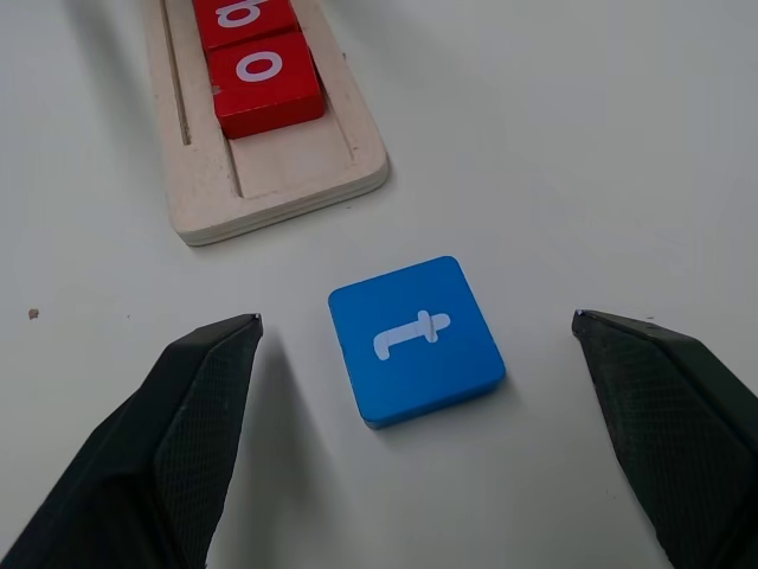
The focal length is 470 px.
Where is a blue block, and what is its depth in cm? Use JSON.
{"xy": [419, 350], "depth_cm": 9.9}
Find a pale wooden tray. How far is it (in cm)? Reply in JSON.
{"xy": [232, 189], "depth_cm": 13.1}
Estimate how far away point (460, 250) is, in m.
0.12
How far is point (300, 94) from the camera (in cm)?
13.7
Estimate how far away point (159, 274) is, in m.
0.13
